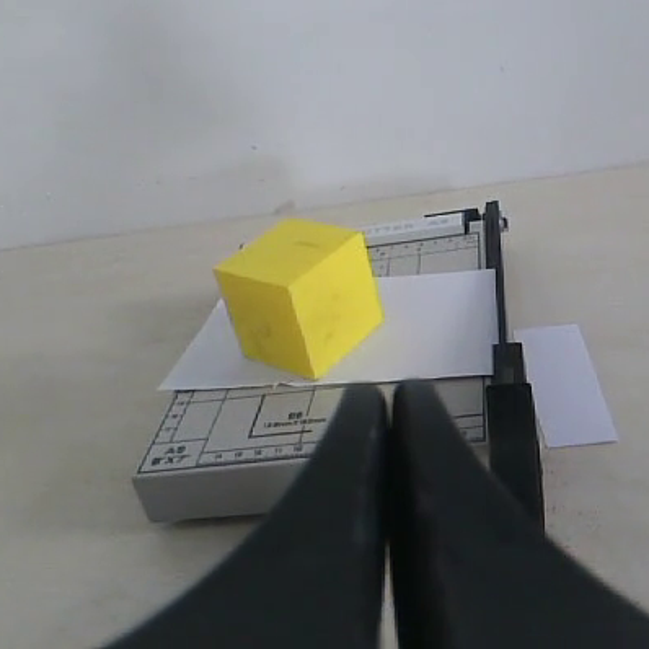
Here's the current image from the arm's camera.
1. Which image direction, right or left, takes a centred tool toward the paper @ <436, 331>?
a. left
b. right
b
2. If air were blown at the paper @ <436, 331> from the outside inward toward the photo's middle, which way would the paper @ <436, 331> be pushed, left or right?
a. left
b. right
a
